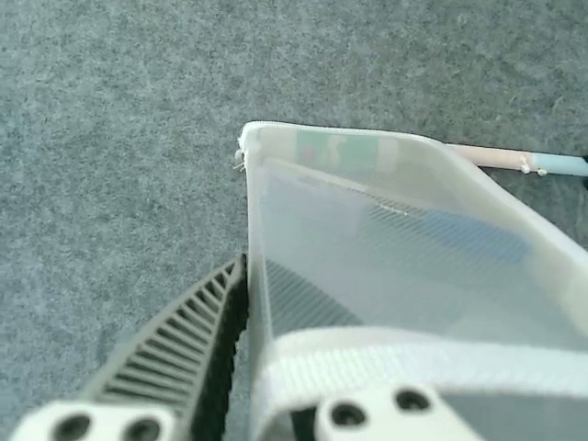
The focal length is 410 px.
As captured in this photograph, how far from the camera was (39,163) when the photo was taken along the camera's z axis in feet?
0.878

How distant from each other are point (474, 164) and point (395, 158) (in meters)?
0.050

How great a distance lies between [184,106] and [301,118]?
0.258 ft

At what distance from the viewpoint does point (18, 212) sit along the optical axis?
0.861ft

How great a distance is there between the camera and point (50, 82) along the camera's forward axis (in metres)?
0.277

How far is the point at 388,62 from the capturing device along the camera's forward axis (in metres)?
0.286

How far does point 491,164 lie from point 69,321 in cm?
28.0

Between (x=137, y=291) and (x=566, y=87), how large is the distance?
1.038 ft

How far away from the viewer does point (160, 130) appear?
0.897 ft

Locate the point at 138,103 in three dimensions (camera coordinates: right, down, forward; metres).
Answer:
(-0.104, -0.079, 0.276)

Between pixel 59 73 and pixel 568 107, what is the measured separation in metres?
0.345

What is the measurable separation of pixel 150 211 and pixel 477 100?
0.230 m

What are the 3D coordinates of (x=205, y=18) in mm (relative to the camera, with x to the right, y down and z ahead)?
(-62, -141, 287)

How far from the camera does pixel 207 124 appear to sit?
0.275m

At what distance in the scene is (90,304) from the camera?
25.6cm

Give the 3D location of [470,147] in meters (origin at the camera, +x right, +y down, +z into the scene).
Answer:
(0.115, -0.049, 0.272)

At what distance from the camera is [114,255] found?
10.23 inches

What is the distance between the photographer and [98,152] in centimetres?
27.0
